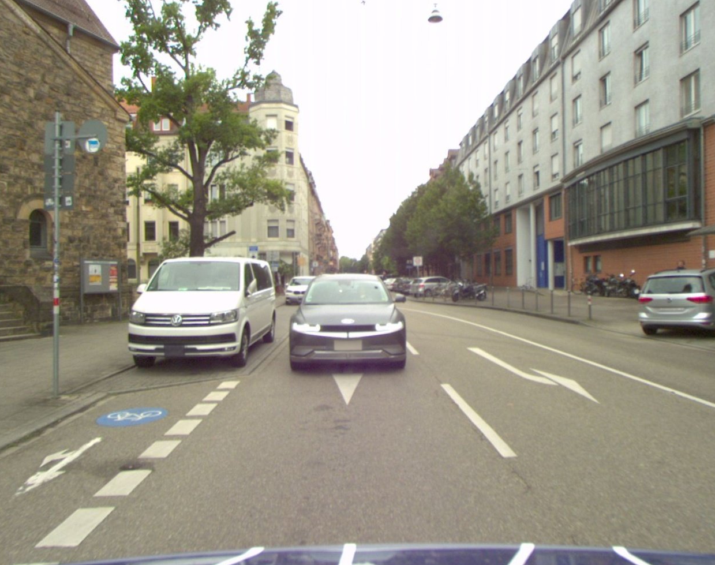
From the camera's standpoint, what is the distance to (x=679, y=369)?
945 centimetres

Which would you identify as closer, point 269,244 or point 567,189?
point 567,189

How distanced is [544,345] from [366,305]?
5003mm

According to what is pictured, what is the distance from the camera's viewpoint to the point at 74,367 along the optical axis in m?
9.31

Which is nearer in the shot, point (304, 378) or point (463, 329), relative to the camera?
point (304, 378)

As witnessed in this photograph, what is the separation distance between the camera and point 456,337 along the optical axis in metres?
14.2

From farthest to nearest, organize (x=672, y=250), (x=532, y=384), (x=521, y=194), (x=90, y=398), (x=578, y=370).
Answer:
(x=521, y=194) > (x=672, y=250) > (x=578, y=370) > (x=532, y=384) > (x=90, y=398)

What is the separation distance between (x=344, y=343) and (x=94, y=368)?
4775 millimetres

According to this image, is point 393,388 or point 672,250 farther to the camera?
point 672,250

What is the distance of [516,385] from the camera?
25.9 ft

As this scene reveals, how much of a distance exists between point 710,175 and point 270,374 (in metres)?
20.5

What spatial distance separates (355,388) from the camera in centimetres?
780

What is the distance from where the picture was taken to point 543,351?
1163 cm

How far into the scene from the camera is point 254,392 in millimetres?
7621

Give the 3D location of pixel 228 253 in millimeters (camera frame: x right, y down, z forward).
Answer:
(-12856, -2900, 52118)

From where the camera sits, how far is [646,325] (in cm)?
1305

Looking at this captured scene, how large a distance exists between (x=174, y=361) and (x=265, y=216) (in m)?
44.4

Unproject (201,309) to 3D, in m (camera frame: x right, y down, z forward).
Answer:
(-2.54, 0.44, 8.45)

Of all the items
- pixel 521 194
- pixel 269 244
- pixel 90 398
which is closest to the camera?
pixel 90 398

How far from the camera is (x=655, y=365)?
9911 millimetres

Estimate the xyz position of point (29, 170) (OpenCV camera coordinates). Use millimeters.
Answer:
(-9045, -3068, 14324)

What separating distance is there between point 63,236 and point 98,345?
502 centimetres

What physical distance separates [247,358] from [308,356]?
306cm
